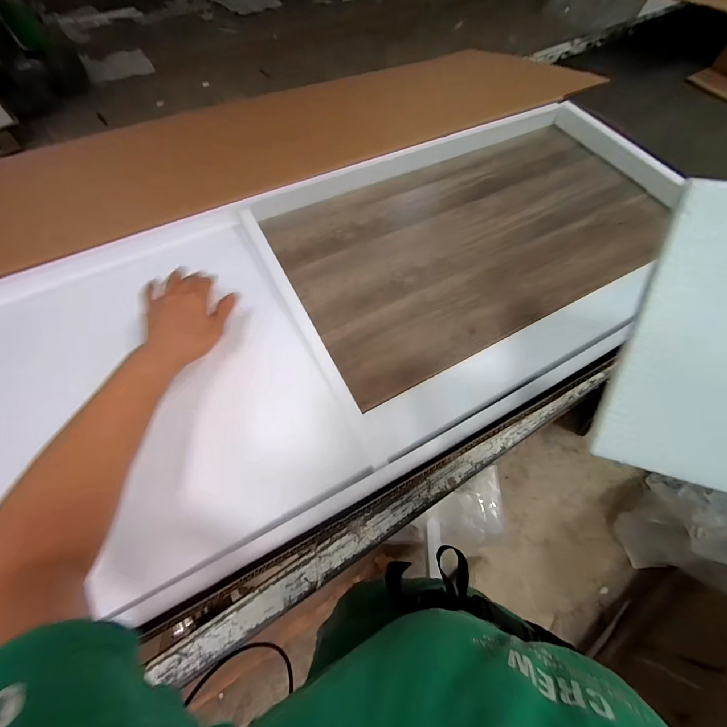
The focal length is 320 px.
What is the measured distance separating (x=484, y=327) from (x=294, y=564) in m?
0.468

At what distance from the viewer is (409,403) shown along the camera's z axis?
45.1cm

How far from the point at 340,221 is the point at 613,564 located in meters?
1.619

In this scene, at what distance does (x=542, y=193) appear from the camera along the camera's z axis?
26.99 inches

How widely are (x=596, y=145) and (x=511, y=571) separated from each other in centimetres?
137.8

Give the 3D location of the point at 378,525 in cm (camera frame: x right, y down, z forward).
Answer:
(2.4, 25.8, 51.4)

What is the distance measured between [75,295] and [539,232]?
2.653 ft

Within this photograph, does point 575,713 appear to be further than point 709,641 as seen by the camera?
No

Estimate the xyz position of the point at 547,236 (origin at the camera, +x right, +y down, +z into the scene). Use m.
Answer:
(0.349, -0.241, 0.614)

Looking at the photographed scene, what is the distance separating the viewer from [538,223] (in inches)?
24.79

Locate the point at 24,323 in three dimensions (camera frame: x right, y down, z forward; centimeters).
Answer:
(-50.9, -5.9, 48.5)

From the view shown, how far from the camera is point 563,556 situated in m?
1.286

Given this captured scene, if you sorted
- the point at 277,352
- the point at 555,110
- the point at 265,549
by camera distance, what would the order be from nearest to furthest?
the point at 265,549, the point at 277,352, the point at 555,110

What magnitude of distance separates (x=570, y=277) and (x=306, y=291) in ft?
1.523

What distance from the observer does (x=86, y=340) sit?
0.499 meters

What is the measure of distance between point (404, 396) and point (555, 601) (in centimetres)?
130.3

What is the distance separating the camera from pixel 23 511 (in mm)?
227

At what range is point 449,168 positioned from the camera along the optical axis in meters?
0.728

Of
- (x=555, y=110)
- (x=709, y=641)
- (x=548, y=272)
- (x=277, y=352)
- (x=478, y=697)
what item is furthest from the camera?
(x=709, y=641)

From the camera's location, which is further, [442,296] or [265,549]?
[442,296]

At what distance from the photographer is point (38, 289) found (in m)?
0.497

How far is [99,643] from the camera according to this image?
172mm

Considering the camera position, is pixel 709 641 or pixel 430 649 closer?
pixel 430 649
